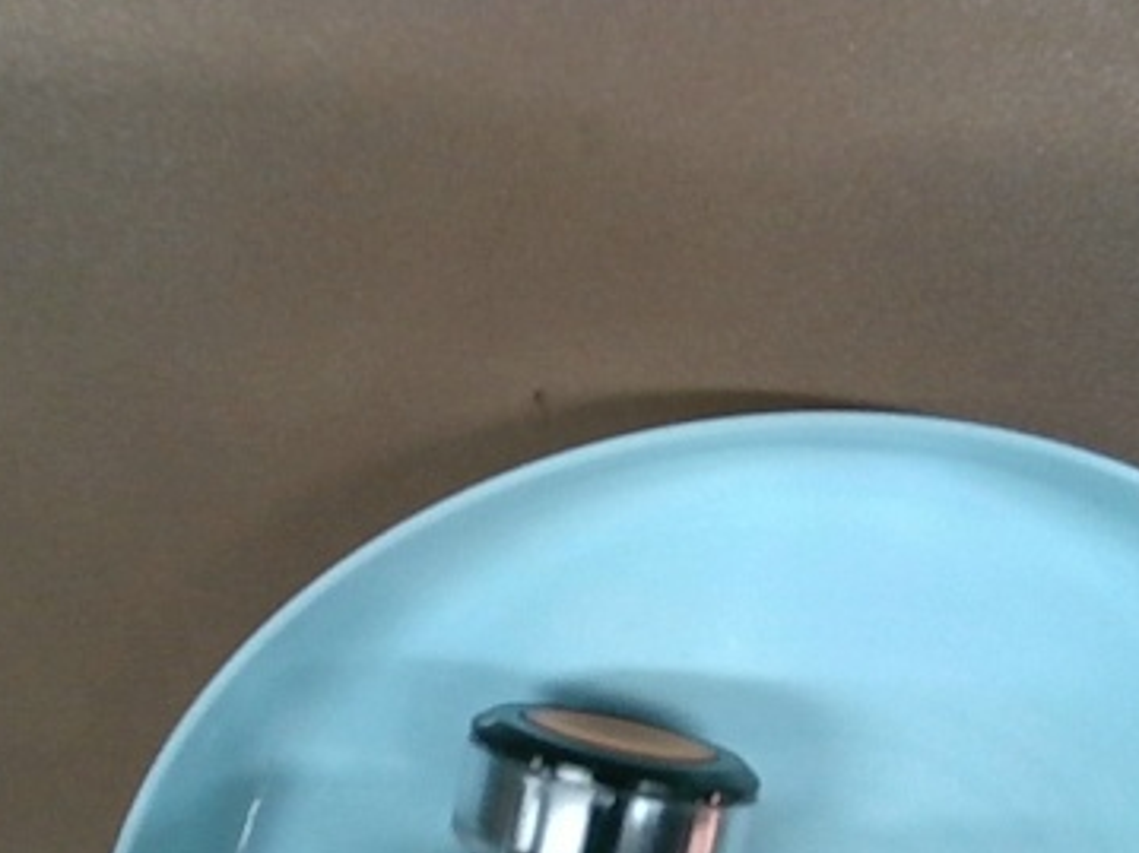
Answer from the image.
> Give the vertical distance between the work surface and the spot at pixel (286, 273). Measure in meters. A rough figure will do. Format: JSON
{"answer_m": 0.00}
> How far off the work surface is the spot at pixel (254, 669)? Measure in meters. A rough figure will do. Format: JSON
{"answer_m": 0.02}
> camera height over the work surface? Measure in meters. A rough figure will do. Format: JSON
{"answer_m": 0.15}
